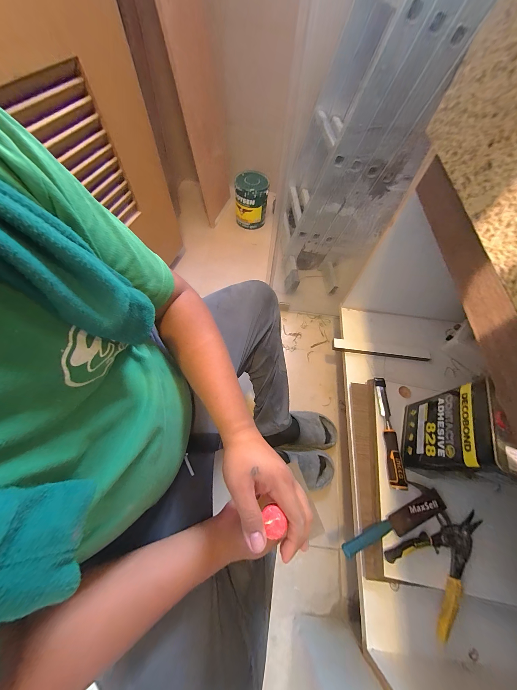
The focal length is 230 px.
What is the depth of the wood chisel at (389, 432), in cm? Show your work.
Endpoints: (374, 378), (400, 489)
Real size: about 29.7 cm
Apparent size = sqrt((400 - 374)^2 + (489 - 378)^2) = 114 px
Distance from the camera = focal length * real size / apparent size = 230 * 29.7 / 114 = 59.9 cm
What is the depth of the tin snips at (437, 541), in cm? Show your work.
Endpoints: (385, 550), (446, 642)
Real size: about 23.6 cm
Apparent size = sqrt((446 - 385)^2 + (642 - 550)^2) = 110 px
Distance from the camera = focal length * real size / apparent size = 230 * 23.6 / 110 = 49.3 cm
